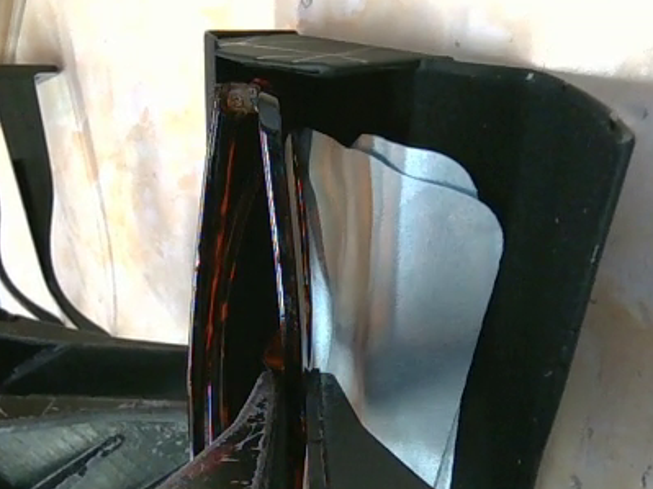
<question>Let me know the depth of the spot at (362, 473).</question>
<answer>3.3 inches.</answer>
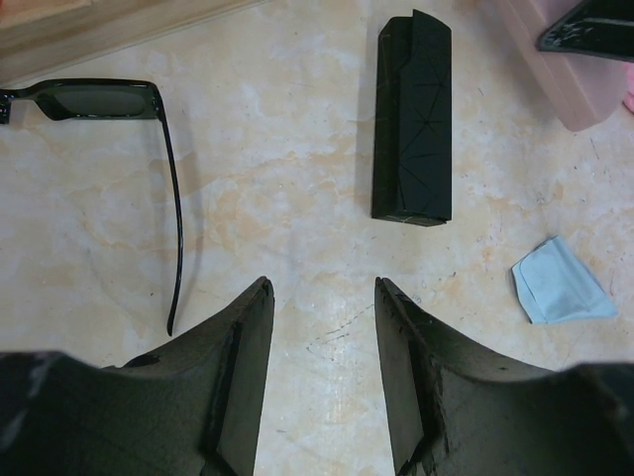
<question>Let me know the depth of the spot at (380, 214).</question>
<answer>11.5 inches.</answer>
